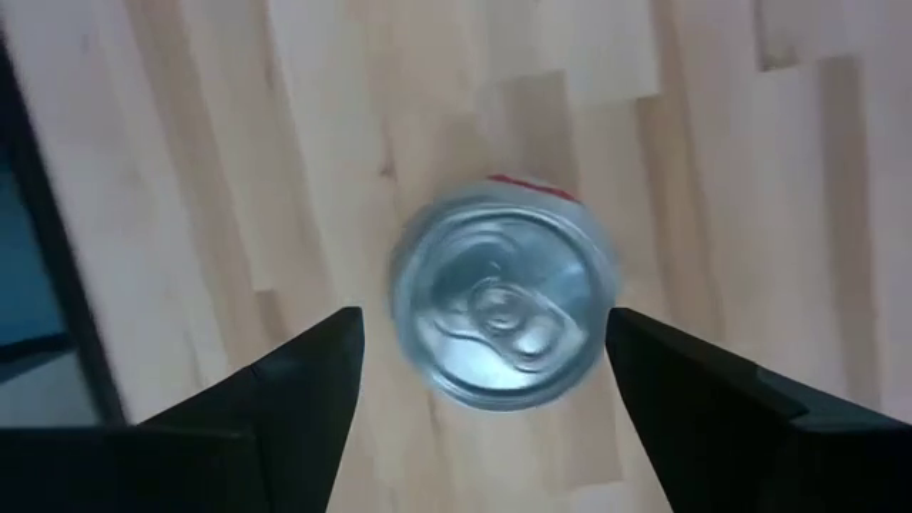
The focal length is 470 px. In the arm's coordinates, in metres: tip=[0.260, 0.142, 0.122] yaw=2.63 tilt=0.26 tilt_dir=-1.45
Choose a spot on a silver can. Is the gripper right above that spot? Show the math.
Silver can: at (502, 298)
Where the gripper would land: (499, 326)
Gap right in the image ≈ 0.001 m
Gap up in the image ≈ 0.007 m
Image right, in the arm's axes = (cos(yaw), sin(yaw)) = (cos(2.63), sin(2.63)) = (-0.872, 0.490)
Image up, in the arm's axes = (-sin(yaw), cos(yaw)) = (-0.490, -0.872)
Move = gap right × image right + gap up × image up = 0.001 × (-0.872, 0.490) + 0.007 × (-0.490, -0.872) = (-0.004, -0.006) m
Target = tip + move = (0.260, 0.142) + (-0.004, -0.006) = (0.256, 0.136) m
Length of the move = √((-0.004)² + (-0.006)²) = 0.007 m
Lined up (within 0.02 m)? 0.007 < 0.02, so yes
